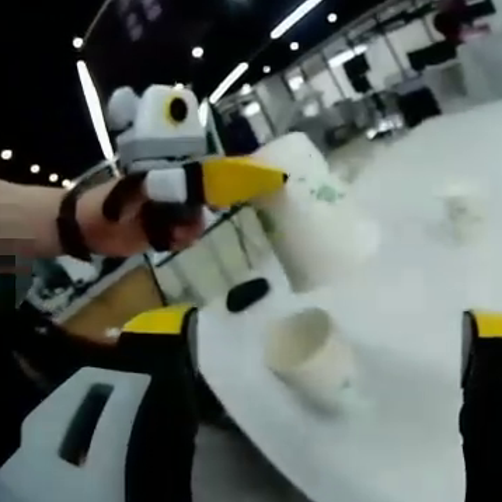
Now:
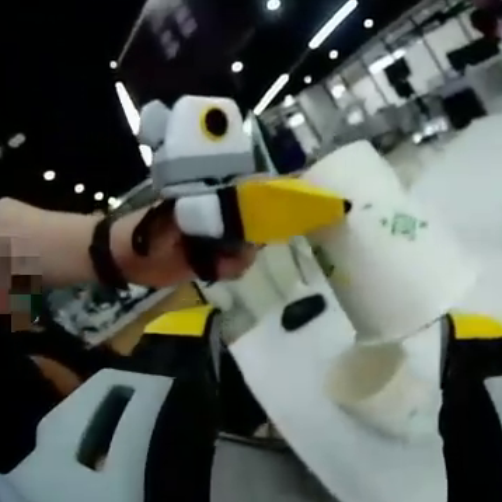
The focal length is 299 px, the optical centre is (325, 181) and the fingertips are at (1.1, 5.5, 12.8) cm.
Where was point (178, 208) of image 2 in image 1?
[149, 178]
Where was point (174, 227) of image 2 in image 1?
[141, 197]
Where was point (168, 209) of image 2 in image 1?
[137, 181]
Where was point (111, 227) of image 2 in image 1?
[78, 199]
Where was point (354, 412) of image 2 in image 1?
[290, 381]
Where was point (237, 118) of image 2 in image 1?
[195, 106]
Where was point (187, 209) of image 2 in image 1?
[156, 179]
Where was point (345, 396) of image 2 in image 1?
[282, 364]
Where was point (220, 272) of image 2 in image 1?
[175, 239]
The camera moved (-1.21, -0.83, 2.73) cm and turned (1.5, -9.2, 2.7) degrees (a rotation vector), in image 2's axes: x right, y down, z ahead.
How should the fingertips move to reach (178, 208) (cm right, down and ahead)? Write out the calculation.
Same point in image 1: (149, 178)
Lens distortion: too large to triangulate
Estimated depth ≈ 14.5 cm
Right of the camera ≈ -7.8 cm
Down from the camera ≈ 1.4 cm
Offset = (right, down, depth) − fingertips = (-7.8, 1.4, 14.5) − (1.1, 5.5, 12.8) = (-8.9, -4.1, 1.7) cm
Would the fingertips close on that exact spot? no
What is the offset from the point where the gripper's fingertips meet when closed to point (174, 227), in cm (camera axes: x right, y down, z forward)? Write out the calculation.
Same point in image 1: (141, 197)
Lens distortion: too large to triangulate
Estimated depth ≈ 17.8 cm
Right of the camera ≈ -10.0 cm
Down from the camera ≈ 3.1 cm
Offset = (right, down, depth) − fingertips = (-10.0, 3.1, 17.8) − (1.1, 5.5, 12.8) = (-11.1, -2.4, 5.0) cm
Would the fingertips close on that exact spot? no
